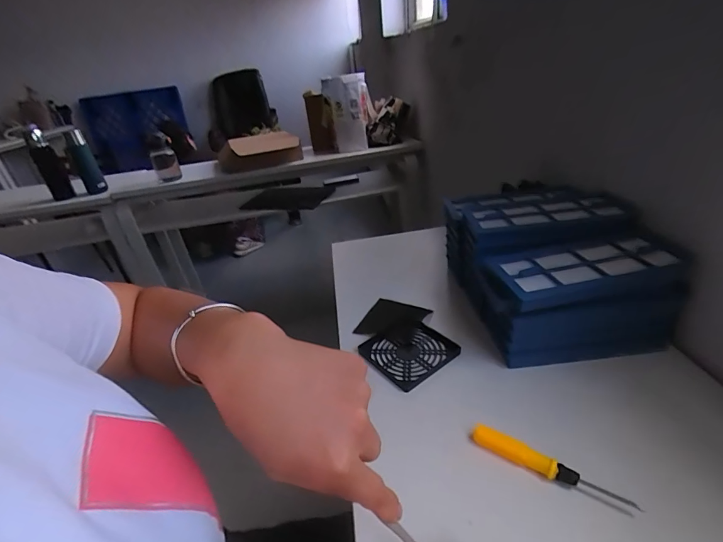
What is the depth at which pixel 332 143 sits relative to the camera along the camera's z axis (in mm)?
1530

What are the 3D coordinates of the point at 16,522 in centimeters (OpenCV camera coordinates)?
(-14.5, 10.5, 15.7)

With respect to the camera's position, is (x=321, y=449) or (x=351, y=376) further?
(x=351, y=376)

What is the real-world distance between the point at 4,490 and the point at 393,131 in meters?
1.44

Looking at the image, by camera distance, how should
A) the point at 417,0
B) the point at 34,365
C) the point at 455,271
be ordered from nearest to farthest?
the point at 34,365, the point at 455,271, the point at 417,0

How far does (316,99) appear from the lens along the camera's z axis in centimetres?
142.8

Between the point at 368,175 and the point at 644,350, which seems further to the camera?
the point at 368,175

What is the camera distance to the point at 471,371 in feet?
1.49

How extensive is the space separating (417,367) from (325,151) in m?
1.30

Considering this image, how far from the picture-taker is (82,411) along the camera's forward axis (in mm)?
213

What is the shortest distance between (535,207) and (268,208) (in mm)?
1225

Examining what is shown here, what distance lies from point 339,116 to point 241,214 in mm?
563

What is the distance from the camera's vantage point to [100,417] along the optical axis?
0.22m

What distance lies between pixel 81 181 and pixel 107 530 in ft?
5.22

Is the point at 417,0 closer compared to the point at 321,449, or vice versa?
the point at 321,449

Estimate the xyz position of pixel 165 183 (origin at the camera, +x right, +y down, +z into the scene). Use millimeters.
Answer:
(-742, -329, 1416)

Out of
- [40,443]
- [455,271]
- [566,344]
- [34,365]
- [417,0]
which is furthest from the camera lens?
[417,0]

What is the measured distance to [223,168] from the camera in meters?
1.45

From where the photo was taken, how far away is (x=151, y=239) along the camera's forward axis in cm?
170.0

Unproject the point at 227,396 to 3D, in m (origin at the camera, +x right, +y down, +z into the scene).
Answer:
(-0.077, 0.072, 0.216)

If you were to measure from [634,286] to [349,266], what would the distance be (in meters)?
0.45

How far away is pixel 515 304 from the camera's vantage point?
40.5 centimetres

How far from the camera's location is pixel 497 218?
51.3 centimetres
